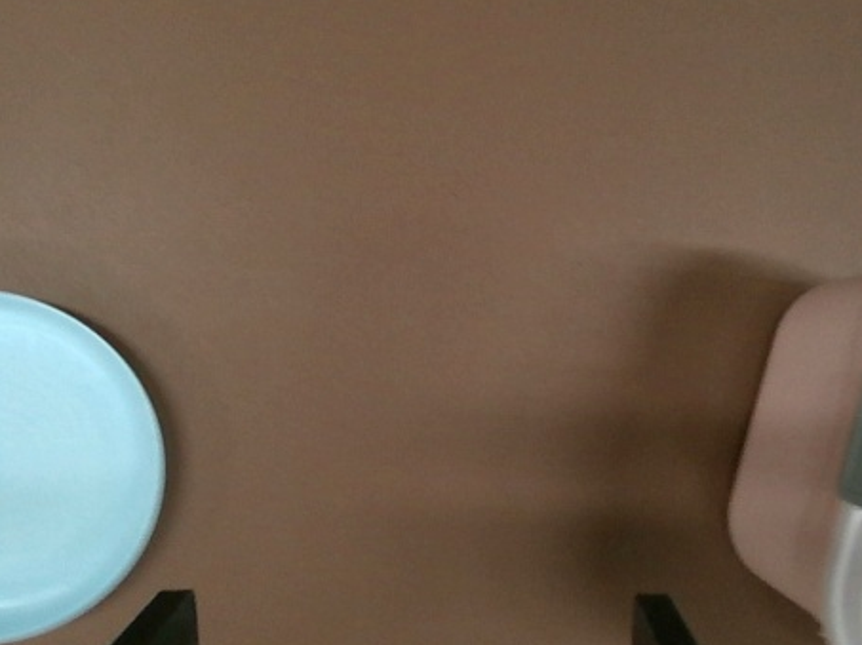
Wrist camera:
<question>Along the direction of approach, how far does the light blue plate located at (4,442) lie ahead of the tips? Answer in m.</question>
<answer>0.233 m</answer>
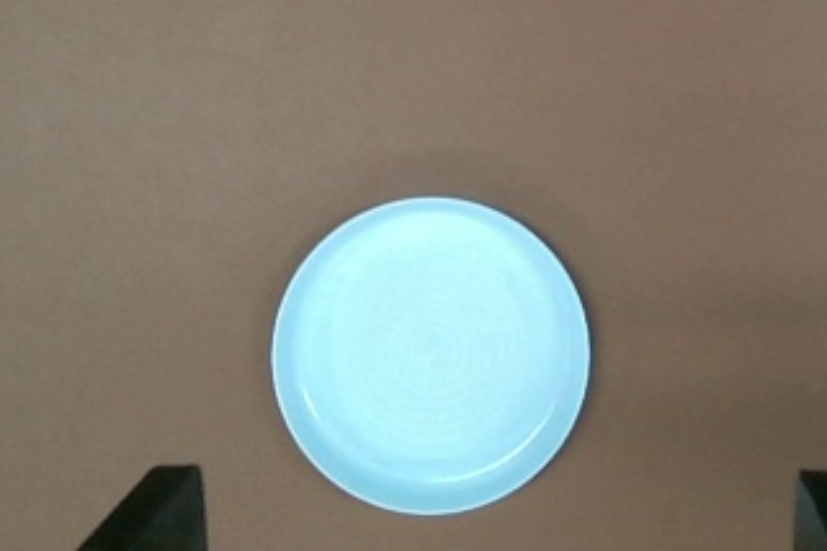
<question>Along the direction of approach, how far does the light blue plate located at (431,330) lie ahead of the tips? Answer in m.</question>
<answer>0.431 m</answer>
